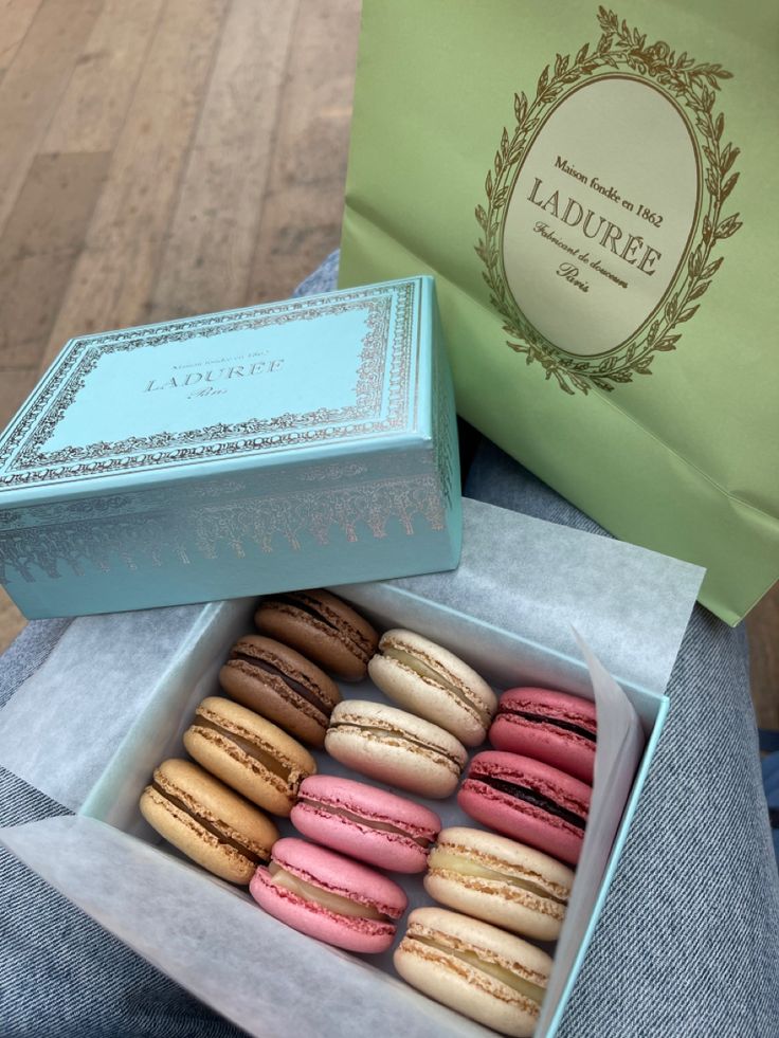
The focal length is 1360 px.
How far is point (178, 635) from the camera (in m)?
0.439
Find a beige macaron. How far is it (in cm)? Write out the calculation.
Pixel: (475, 969)
Opposite edges: (405, 933), (539, 1003)
Size in the image = √((539 − 405)² + (1003 − 933)²) = 151 px
Physical size ≈ 4.3 cm
Depth = focal length × physical size ÷ size in the image = 1360 × 4.3 ÷ 151 = 38.7 cm
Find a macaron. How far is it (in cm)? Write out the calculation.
Pixel: (329, 896)
Opposite edges: (257, 869), (395, 924)
Size in the image = √((395 − 257)² + (924 − 869)²) = 149 px
Physical size ≈ 4.4 cm
Depth = focal length × physical size ÷ size in the image = 1360 × 4.4 ÷ 149 = 40.2 cm
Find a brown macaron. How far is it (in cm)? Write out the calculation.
Pixel: (207, 821)
Opposite edges: (152, 780), (265, 862)
Size in the image = √((265 − 152)² + (862 − 780)²) = 140 px
Physical size ≈ 4.3 cm
Depth = focal length × physical size ÷ size in the image = 1360 × 4.3 ÷ 140 = 41.8 cm
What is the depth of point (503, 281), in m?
0.444
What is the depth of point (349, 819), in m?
0.410
